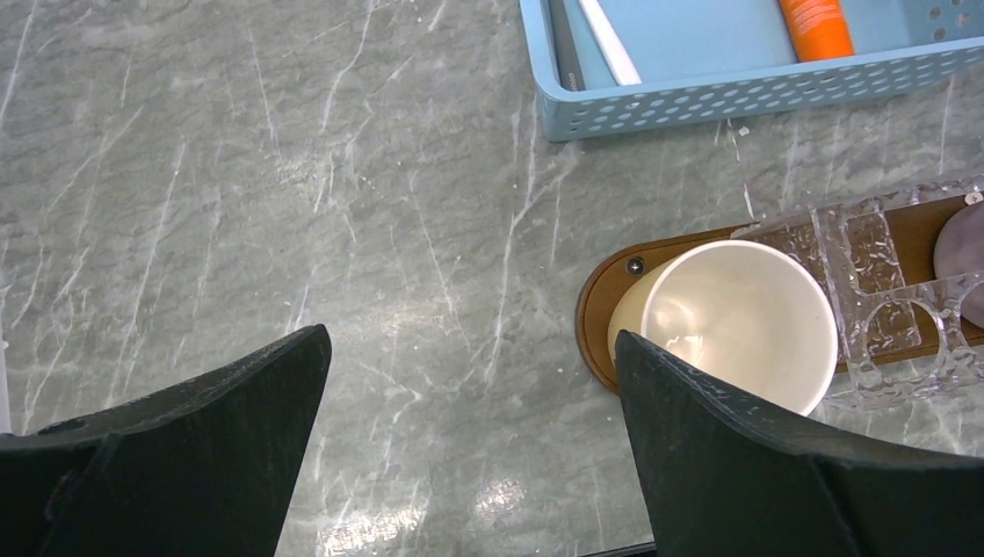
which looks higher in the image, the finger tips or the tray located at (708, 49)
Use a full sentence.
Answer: The tray located at (708, 49) is higher in the image.
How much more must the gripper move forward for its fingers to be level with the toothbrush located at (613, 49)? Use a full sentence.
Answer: Projected onto the approach axis, the distance from the fingertips to the toothbrush located at (613, 49) comes to 25.3 centimetres.
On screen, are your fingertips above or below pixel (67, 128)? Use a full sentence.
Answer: In the photo, the fingertips are below pixel (67, 128).
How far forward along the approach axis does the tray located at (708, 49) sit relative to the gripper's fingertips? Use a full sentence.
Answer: Depth-wise, along the approach, the tray located at (708, 49) lies in front of the fingers by 26.9 centimetres.
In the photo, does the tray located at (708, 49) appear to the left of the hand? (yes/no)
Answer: no
